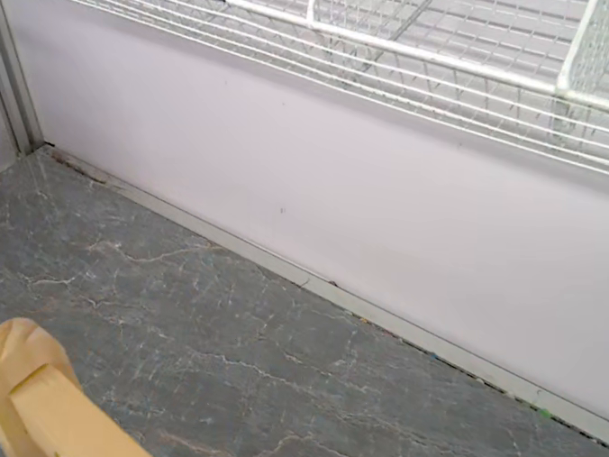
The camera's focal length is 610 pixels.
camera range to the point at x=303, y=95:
52.2 cm
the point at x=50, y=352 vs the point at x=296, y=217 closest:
the point at x=50, y=352
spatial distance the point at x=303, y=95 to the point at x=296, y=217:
11.3 cm
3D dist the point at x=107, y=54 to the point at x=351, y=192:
29.8 cm
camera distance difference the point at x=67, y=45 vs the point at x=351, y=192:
13.1 cm
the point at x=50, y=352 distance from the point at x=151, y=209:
51.2 cm
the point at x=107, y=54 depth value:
63.5 cm
